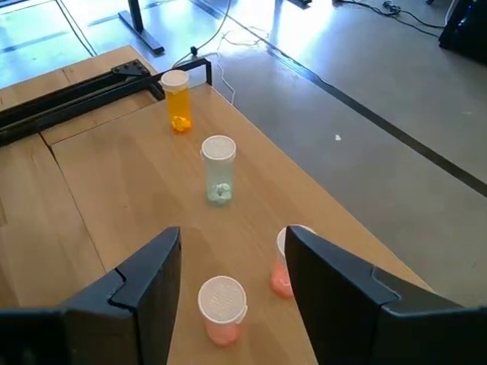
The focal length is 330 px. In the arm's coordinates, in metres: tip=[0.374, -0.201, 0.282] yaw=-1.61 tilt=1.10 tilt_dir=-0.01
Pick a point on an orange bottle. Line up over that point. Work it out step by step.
Orange bottle: pixel (178, 101)
Where the gripper would land: (236, 323)
Offset right in the image: about -0.044 m
Offset up in the image: about 0.213 m
Image right, in the arm's axes = (cos(yaw), sin(yaw)) = (cos(-1.61), sin(-1.61)) = (-0.039, -0.999)
Image up, in the arm's axes = (-sin(yaw), cos(yaw)) = (0.999, -0.039)
Move = offset right * image right + offset up * image up = -0.044 * (-0.039, -0.999) + 0.213 * (0.999, -0.039) = (0.215, 0.036) m
New position = tip + move = (0.374, -0.201) + (0.215, 0.036) = (0.589, -0.165) m
Distance to move = sqrt(0.215^2 + 0.036^2) = 0.218 m
Lined up before the move (within 0.02 m)? 0.218 >= 0.02, so no
